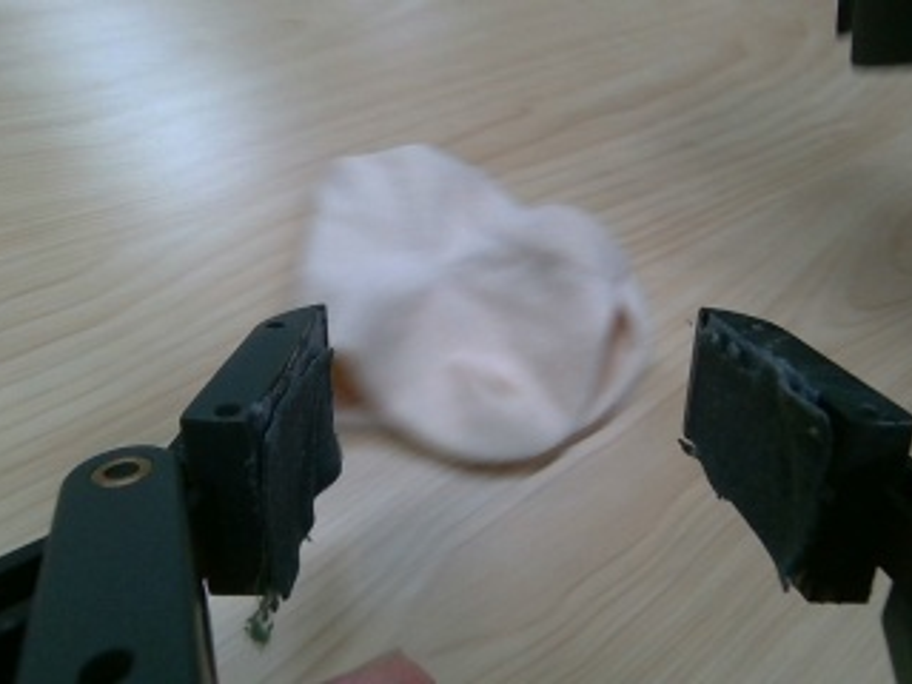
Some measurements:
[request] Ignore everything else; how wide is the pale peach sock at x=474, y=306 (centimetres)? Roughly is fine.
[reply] 10 cm wide.
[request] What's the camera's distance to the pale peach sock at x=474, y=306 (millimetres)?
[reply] The camera is 165 mm from the pale peach sock at x=474, y=306.
